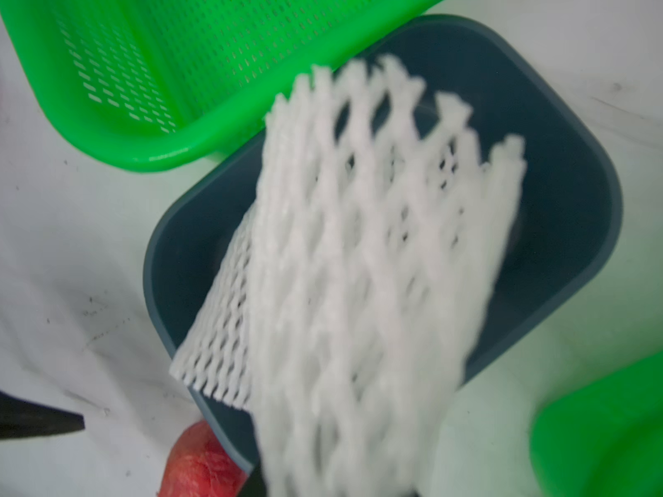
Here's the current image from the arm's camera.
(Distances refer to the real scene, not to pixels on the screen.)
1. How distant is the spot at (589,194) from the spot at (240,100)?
~19.0 centimeters
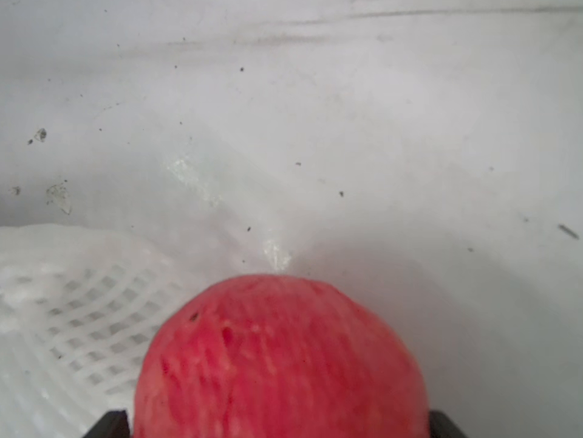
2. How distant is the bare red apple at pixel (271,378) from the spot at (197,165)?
~7.4 centimeters
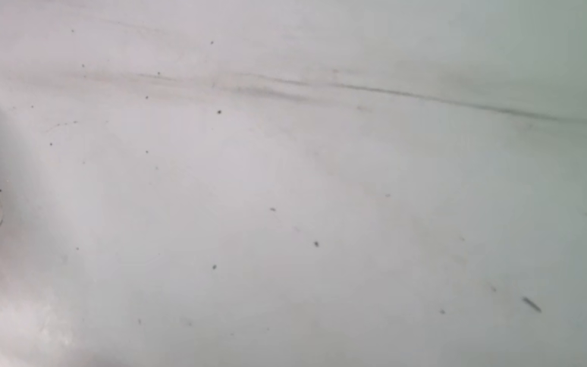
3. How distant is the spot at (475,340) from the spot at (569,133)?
~5.9 centimeters
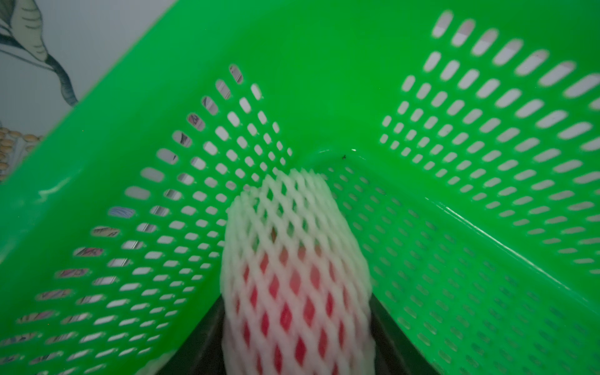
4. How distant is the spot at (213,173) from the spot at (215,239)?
~4.4 centimeters
